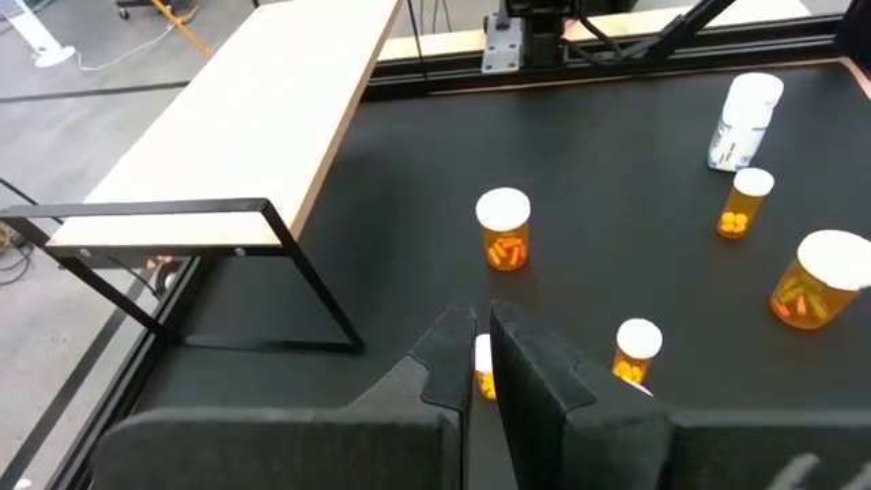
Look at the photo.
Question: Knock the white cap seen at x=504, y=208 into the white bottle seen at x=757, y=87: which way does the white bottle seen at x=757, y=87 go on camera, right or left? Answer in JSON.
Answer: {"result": "right"}

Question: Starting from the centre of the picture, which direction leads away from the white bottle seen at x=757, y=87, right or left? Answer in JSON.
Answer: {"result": "left"}

